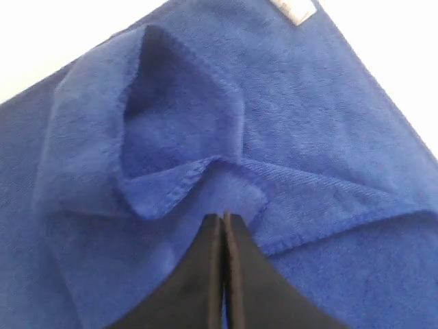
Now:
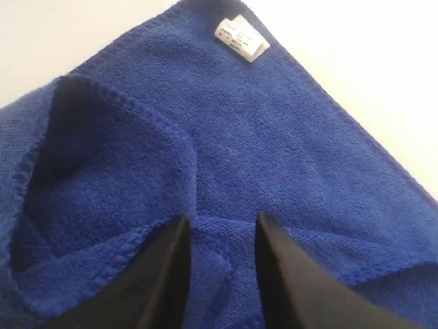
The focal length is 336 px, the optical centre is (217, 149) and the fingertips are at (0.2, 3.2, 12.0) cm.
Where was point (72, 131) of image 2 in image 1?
[145, 75]
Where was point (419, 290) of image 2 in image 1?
[414, 233]
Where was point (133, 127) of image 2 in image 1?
[193, 76]
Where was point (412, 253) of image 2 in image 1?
[413, 203]
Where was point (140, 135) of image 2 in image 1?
[198, 84]
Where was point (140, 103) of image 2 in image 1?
[200, 55]
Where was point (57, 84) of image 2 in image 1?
[146, 32]
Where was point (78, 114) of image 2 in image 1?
[151, 60]
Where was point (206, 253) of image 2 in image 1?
[248, 186]
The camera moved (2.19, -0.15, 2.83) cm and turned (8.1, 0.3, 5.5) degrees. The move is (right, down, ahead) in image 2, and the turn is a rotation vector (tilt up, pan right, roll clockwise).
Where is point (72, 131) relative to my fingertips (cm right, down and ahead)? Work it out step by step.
Match in image 1: (145, 75)
Lens distortion: small
Without the rotation = (145, 75) rotated by (-8.1, -0.3, -5.5) degrees = (140, 131)
Shift in x = 140 - 72 = 68 px
Pixels from centre = 140 - 217 = -77 px
Depth = (focal length * move right - pixels from centre * move ahead) / shift = (336 * 2.19 - (-77) * 2.83) / 68 = (735.84 - (-217.91)) / 68 = 953.75 / 68 = 14.0 cm
Right of the camera = (x - centre x) * depth / focal length = (72 - 217) * 14.0 / 336 = -6.0 cm
Down from the camera = (y - centre y) * depth / focal length = (131 - 149) * 14.0 / 336 = -0.8 cm
From the fingertips = (right, down, depth) - fingertips = (-6.0, -0.8, 14.0) - (0.2, 3.2, 12.0) = (-6.2, -4.0, 2.0) cm
Would closing now pinch that exact spot? no
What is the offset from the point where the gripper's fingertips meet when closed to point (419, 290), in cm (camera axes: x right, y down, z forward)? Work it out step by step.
Match in image 1: (414, 233)
Lens distortion: small
Without the rotation = (414, 233) rotated by (-8.1, -0.3, -5.5) degrees = (430, 265)
Shift in y = 265 - 290 = -25 px
Pixels from centre = 265 - 149 = 116 px
Depth = (focal length * move down - pixels from centre * move ahead) / shift = (336 * (-0.15) - 116 * 2.83) / (-25) = (-50.4 - 328.28) / (-25) = -378.68 / (-25) = 15.1 cm
Right of the camera ≈ 8.9 cm
Down from the camera ≈ 6.3 cm
From the fingertips = (right, down, depth) - fingertips = (8.9, 6.3, 15.1) - (0.2, 3.2, 12.0) = (8.7, 3.1, 3.1) cm
Would closing now pinch that exact spot? no
